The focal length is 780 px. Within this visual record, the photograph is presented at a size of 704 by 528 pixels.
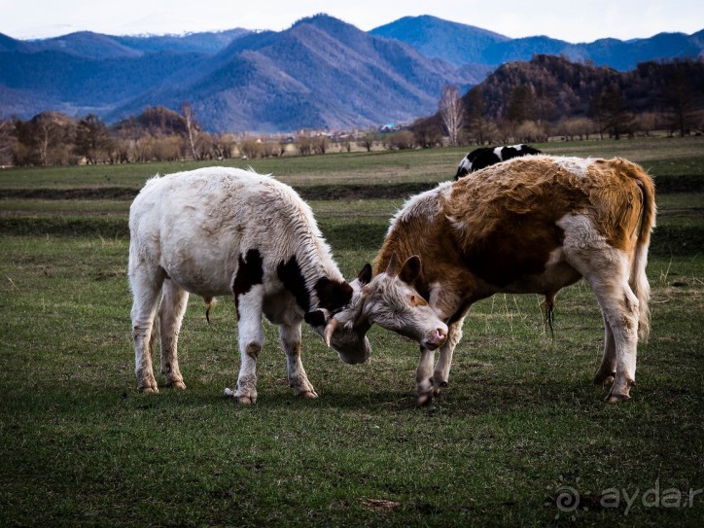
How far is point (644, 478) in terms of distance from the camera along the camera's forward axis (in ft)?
22.2

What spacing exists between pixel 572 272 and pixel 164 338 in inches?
227

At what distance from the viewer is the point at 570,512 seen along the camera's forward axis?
6116mm

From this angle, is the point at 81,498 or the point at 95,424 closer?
the point at 81,498

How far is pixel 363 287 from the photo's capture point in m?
9.93

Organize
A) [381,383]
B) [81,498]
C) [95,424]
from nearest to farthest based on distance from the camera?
[81,498]
[95,424]
[381,383]

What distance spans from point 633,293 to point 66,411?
724 centimetres

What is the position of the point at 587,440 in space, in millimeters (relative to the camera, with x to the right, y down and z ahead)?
(2356, 1759, 7814)

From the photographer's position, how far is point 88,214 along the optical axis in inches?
1359

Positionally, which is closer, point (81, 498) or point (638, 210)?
point (81, 498)

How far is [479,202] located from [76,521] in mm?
6087

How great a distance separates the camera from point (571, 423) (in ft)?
27.7

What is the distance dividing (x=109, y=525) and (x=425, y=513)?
8.18 ft

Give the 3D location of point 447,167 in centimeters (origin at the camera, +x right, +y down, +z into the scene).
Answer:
(627, -630, 5102)

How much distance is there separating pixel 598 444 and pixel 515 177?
3.62 m

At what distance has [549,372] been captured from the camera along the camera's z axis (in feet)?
36.2

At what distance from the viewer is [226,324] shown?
1567 centimetres

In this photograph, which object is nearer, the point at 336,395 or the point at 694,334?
the point at 336,395

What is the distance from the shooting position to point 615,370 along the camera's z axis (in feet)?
33.3

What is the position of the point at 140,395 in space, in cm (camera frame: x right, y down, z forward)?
(-284, 176, 1039)

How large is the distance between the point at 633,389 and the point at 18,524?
23.4 feet

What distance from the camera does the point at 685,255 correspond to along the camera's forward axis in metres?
21.1

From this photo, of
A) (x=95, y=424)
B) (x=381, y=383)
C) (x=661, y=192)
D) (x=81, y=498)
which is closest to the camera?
(x=81, y=498)
